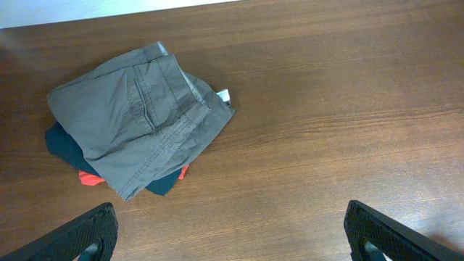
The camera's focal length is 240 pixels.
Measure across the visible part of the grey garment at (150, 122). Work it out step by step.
Actual size ≈ 26.5 cm
Edges: (106, 61), (182, 166)
Apparent size = √((182 - 106)² + (166 - 61)²) = 130 px
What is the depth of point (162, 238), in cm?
46.9
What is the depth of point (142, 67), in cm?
47.7
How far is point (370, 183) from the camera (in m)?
0.506
